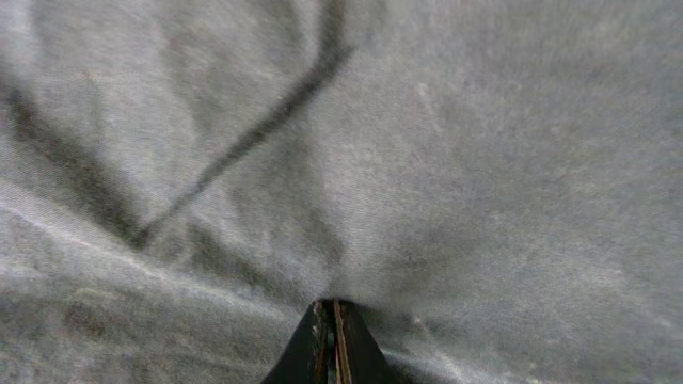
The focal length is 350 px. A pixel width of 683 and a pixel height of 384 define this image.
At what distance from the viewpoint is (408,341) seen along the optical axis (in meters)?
0.096

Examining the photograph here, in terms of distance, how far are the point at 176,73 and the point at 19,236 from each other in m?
0.105

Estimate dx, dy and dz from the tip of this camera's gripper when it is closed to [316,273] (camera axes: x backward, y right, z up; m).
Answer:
(-0.004, -0.006, 0.011)

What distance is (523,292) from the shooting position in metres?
0.083

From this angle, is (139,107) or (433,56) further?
(139,107)

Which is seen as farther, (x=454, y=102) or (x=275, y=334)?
(x=275, y=334)

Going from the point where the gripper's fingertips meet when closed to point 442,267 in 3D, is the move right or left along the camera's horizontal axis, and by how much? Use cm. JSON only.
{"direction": "right", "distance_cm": 2.6}

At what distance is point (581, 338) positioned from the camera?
0.268 ft

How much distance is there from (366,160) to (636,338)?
0.074 meters

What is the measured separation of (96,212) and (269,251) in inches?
2.63

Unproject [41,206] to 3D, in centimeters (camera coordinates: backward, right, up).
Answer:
(-12.8, -11.1, -0.6)

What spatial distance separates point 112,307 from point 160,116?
81 millimetres

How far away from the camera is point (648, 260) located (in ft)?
0.240

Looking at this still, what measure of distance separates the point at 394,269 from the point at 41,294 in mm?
149

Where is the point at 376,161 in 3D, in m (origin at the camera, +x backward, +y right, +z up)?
(-0.085, 0.009, 0.007)

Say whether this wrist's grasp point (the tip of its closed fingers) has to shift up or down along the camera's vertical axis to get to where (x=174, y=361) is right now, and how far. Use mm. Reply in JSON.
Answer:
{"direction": "down", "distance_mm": 28}

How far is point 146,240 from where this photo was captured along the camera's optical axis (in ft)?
0.379

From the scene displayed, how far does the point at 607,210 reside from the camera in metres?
0.073

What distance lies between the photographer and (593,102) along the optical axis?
6.9cm

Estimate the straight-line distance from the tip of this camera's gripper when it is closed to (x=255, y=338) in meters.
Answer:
0.034

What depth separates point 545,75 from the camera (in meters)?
0.070

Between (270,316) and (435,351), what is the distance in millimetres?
50

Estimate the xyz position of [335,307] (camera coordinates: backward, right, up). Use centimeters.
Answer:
(-9.1, -0.1, -3.1)

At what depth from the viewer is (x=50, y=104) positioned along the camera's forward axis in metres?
0.113
